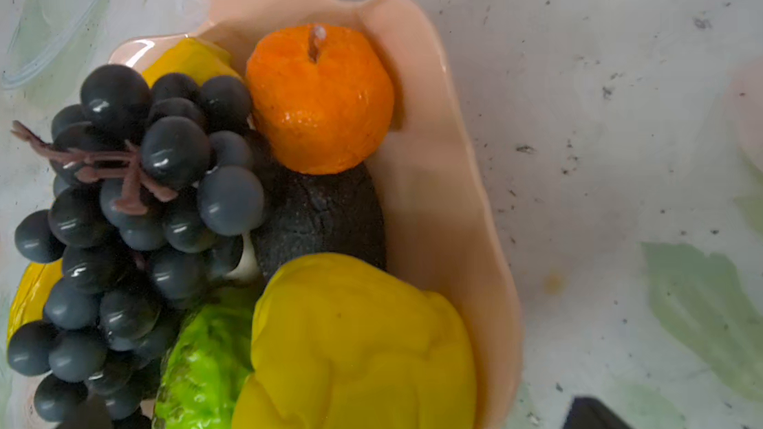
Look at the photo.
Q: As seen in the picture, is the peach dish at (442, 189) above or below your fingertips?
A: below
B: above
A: B
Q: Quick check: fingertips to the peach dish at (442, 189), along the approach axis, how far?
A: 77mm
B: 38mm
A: A
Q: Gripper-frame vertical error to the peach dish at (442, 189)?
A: 6mm up
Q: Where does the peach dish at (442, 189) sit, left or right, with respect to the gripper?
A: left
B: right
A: B
